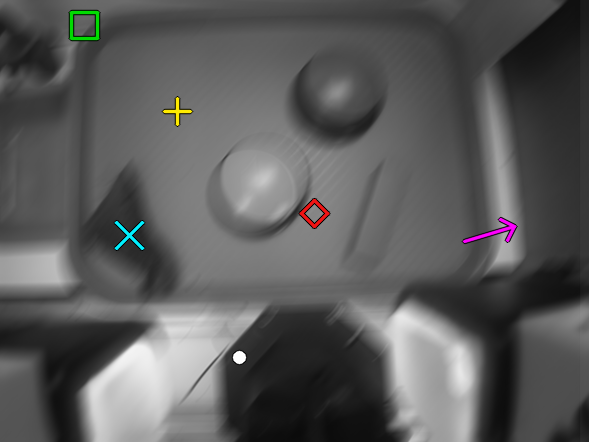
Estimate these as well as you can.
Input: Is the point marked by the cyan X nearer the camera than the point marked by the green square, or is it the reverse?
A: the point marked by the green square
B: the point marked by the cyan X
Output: B
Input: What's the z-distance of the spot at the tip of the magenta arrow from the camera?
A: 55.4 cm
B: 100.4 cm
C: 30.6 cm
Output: C
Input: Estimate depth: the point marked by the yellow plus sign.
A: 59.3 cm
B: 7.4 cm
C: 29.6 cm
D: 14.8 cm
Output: C
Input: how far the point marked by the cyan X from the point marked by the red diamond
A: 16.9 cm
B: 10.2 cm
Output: A
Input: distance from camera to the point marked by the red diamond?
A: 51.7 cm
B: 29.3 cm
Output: B
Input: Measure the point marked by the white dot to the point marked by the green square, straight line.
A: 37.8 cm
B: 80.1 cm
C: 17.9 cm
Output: A
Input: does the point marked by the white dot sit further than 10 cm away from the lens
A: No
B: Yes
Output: B
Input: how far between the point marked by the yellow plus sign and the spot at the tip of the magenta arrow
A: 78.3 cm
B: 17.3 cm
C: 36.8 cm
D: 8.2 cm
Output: C
